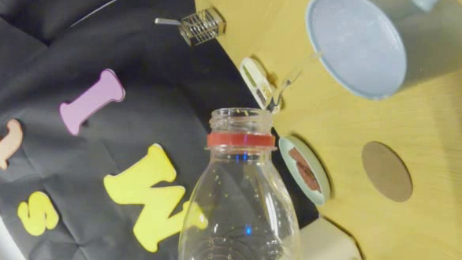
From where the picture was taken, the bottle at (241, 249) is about 87mm away.
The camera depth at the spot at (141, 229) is 855mm.
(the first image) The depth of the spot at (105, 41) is 918mm.
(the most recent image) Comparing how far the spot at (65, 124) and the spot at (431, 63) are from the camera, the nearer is the spot at (431, 63).
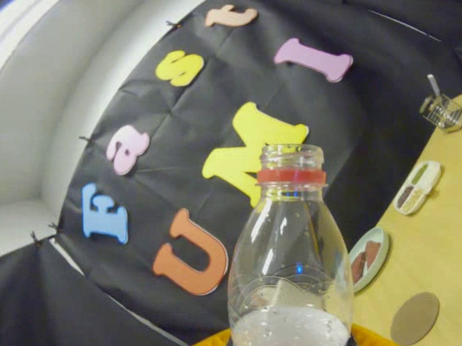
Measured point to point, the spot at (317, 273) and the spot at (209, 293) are 965mm apart.
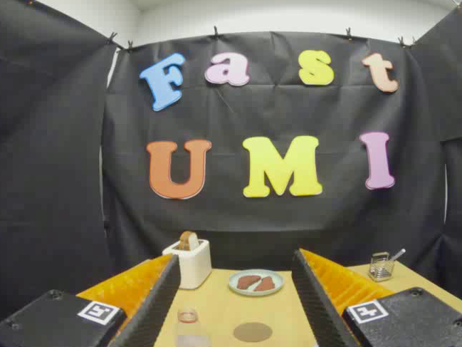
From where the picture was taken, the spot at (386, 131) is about 979mm away.
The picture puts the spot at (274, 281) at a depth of 767mm.
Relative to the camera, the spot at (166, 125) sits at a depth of 1134mm.
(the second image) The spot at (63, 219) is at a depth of 1366mm.
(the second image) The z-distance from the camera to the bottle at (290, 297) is 86mm.
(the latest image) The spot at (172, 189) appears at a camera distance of 1067mm.
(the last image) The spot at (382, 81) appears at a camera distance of 1019mm.
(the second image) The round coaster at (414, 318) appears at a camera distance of 271mm.
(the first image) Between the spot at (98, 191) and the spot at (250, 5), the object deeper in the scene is the spot at (98, 191).
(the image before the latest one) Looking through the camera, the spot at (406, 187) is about 640mm away.
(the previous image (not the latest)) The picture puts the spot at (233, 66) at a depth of 1061mm.
